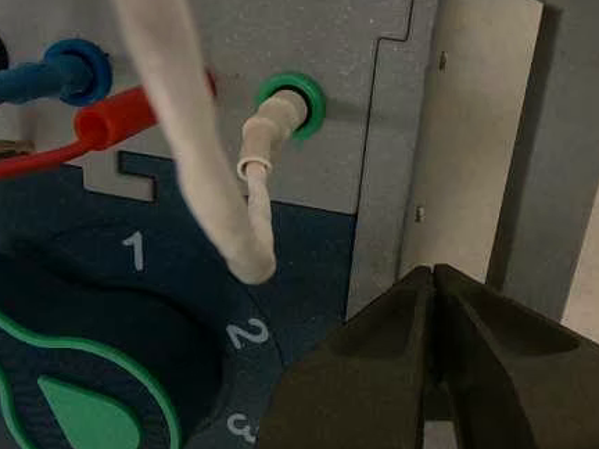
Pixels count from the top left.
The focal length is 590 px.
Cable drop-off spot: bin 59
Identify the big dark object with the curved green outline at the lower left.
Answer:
It is a rotary knob.
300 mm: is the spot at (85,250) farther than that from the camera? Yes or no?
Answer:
No
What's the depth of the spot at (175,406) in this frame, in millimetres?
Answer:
133 mm
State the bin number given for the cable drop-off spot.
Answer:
Bin 59
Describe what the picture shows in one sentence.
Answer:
A dark gripper is beside a grey and dark blue panel with coloured cable plugs and a large numbered dial.
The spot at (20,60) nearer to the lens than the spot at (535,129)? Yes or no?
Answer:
No
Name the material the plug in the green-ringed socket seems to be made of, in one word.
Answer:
Plastic
